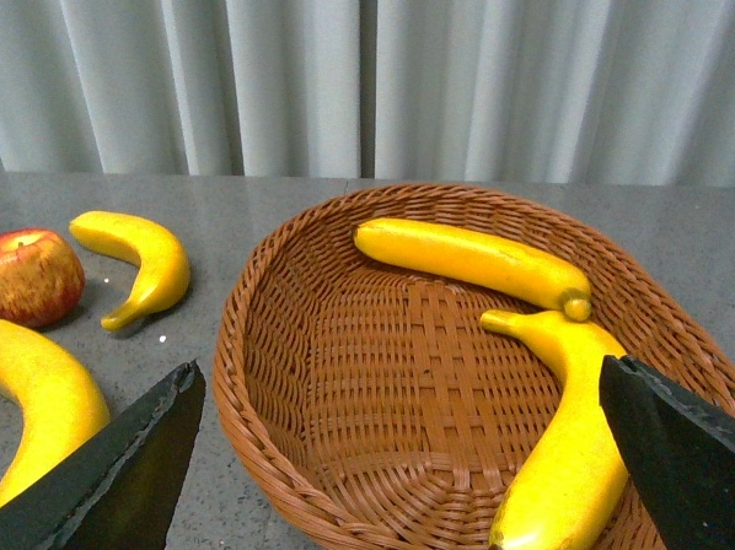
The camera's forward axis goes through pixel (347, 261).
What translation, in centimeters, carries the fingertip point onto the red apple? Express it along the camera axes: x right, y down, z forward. (-23.1, -1.6, 23.6)
